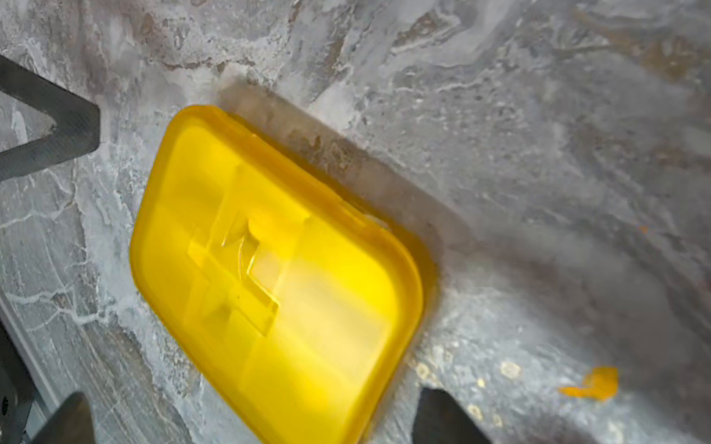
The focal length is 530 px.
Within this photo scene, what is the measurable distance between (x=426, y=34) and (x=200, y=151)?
75 mm

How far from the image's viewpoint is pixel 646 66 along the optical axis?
120 millimetres

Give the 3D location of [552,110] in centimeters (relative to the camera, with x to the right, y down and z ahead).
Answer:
(4.4, -2.5, 13.0)

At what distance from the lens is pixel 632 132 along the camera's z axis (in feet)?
0.406

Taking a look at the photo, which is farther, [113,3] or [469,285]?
[113,3]

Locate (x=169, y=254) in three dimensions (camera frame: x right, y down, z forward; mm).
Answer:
(-63, 10, 172)

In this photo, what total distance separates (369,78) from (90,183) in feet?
0.492

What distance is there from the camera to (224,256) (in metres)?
0.161

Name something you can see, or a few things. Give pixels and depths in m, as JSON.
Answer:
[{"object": "yellow pillbox", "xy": [275, 288], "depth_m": 0.153}]

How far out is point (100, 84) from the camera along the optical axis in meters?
0.216

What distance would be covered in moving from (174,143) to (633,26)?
127mm

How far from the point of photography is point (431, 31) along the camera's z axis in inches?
5.53

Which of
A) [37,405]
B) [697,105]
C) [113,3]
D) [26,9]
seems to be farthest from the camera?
[37,405]

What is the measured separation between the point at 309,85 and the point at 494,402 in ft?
0.309

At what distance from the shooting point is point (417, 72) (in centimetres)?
14.4

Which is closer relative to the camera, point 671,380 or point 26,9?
point 671,380

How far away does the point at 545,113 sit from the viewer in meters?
0.131

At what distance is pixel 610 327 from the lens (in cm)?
13.3
